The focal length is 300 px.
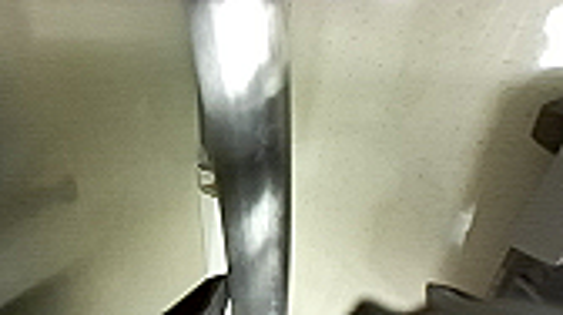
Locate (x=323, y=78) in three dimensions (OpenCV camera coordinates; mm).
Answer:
(97, -179, 692)

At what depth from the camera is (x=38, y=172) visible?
0.17 meters

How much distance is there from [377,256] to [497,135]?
415 mm

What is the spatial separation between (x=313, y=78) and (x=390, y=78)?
17.2 centimetres

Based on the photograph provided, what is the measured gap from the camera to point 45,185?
173mm

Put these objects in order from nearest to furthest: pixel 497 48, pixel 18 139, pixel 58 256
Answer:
pixel 18 139 → pixel 58 256 → pixel 497 48

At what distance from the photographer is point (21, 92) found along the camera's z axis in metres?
0.18

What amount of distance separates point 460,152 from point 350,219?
1.046 ft

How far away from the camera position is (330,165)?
77.5cm

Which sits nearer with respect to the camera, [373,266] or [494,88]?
[494,88]

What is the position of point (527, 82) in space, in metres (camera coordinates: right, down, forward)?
(0.423, -0.128, 0.517)

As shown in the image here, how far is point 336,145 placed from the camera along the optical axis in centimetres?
74.5

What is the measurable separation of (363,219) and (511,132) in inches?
14.78

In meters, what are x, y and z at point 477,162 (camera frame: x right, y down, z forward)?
(0.392, 0.011, 0.601)

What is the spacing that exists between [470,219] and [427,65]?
341mm

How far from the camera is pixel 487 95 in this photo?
21.78 inches

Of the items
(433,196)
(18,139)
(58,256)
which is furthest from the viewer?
(433,196)

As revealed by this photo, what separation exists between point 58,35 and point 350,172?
2.085 feet

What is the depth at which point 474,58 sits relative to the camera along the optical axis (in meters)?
0.55

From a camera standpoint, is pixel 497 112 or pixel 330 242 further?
pixel 330 242

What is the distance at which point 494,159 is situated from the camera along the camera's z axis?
22.90 inches

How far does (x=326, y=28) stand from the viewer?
0.65m

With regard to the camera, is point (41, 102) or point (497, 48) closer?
point (41, 102)
